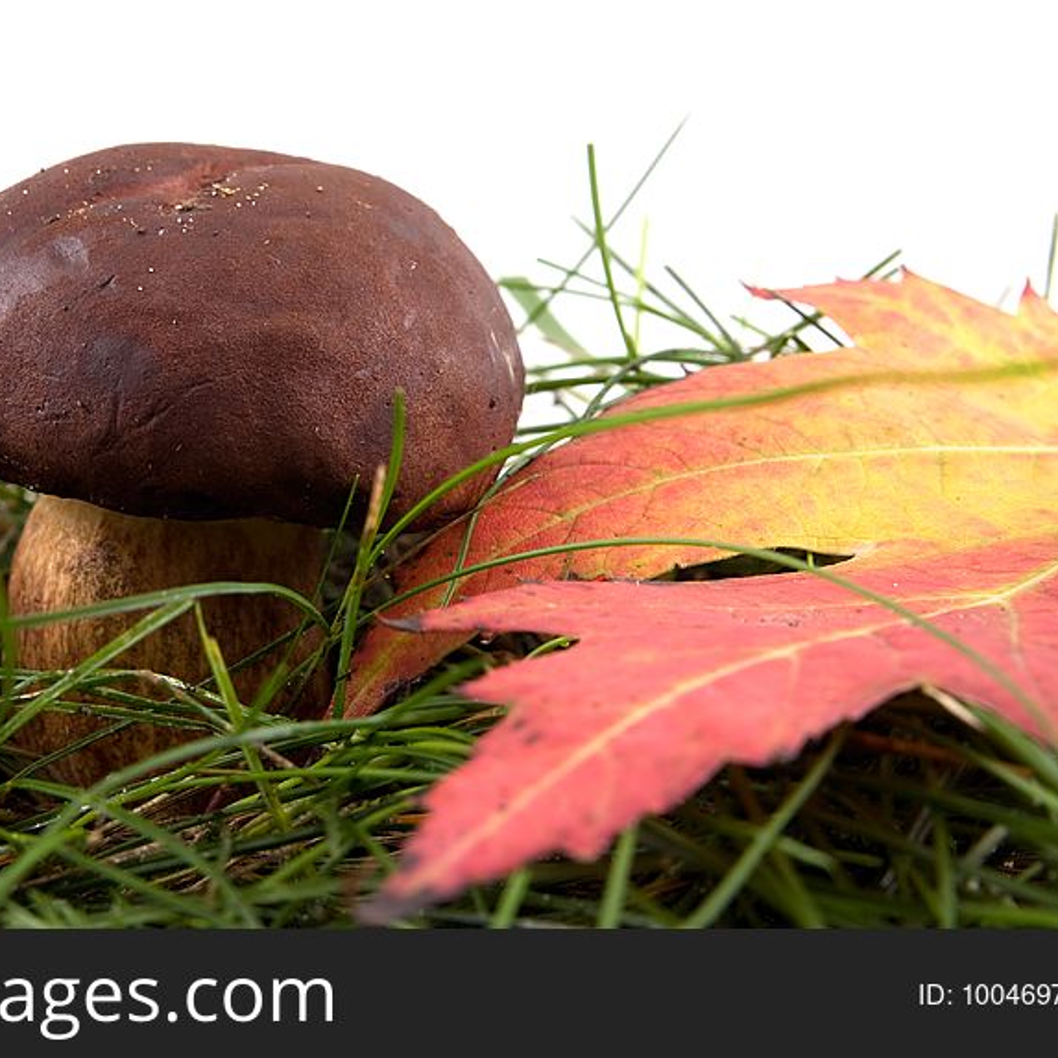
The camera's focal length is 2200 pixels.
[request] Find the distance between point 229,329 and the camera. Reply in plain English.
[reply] The camera depth at point 229,329 is 9.5 in.
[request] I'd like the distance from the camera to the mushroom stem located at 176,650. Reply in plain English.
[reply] The mushroom stem located at 176,650 has a depth from the camera of 11.0 in.
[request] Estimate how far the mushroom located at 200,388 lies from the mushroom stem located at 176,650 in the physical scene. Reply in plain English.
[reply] In the real scene, the mushroom stem located at 176,650 and the mushroom located at 200,388 are separated by 2.0 in, point to point.
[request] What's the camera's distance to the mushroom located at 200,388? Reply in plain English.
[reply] The distance from the camera to the mushroom located at 200,388 comes out to 9.4 in.
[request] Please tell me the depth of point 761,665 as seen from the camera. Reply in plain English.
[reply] The depth of point 761,665 is 7.4 in.
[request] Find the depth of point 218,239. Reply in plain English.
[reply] The depth of point 218,239 is 9.8 in.
